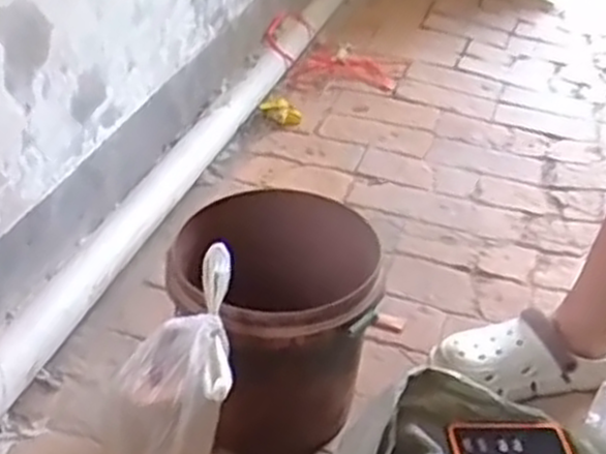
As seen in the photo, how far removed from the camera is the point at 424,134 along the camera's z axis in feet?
5.930

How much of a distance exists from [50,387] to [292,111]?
2.841 feet

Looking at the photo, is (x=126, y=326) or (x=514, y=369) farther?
(x=126, y=326)

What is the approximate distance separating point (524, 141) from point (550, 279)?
20.20 inches

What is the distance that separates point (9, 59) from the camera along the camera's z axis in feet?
3.370

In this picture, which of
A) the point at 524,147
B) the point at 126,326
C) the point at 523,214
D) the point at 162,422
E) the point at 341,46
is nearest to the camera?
the point at 162,422

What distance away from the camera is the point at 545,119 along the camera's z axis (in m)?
1.947

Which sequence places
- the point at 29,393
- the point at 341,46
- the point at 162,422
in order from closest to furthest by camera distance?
the point at 162,422 < the point at 29,393 < the point at 341,46

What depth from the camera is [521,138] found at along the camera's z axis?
186.6cm

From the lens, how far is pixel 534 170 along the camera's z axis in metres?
1.762

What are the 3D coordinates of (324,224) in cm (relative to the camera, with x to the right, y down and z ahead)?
(2.8, -0.3, 111.4)

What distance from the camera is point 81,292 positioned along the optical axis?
123.5cm

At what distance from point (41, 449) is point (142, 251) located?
42.8cm

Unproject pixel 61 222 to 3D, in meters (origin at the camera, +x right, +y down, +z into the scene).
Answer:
(-0.364, -0.006, 1.243)

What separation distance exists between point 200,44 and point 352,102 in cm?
41.0

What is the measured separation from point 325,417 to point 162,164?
65.9 centimetres

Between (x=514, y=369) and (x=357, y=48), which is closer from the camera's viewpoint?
(x=514, y=369)

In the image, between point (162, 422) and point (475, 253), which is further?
point (475, 253)

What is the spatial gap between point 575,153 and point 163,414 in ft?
4.073

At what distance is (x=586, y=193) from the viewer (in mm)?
1650

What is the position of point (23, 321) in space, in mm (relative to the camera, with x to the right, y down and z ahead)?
(-382, 128, 1129)

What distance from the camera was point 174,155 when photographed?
1.539m

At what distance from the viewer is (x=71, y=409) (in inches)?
43.82
